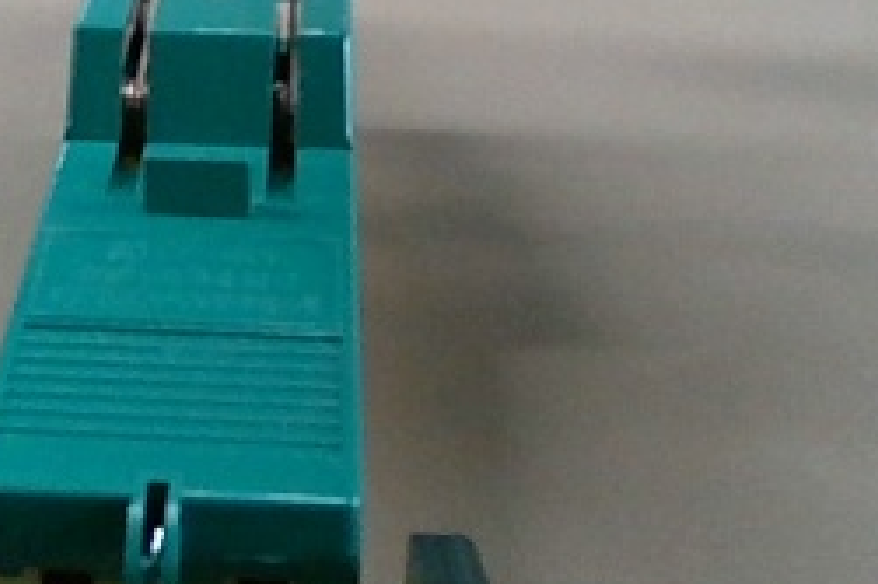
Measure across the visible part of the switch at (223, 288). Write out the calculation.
Real size ≈ 4.3 cm
Opposite edges: (19, 288), (358, 288)
Apparent size = 358 − 19 = 339 px
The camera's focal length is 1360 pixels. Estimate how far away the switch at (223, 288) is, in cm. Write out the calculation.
Distance = focal length × real size ÷ apparent size = 1360 × 4.3 ÷ 339 = 17.3 cm
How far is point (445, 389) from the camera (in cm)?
20.1
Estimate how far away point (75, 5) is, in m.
0.31
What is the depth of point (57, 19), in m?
0.31
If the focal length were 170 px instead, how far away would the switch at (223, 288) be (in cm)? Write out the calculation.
Distance = focal length × real size ÷ apparent size = 170 × 4.3 ÷ 339 = 2.2 cm
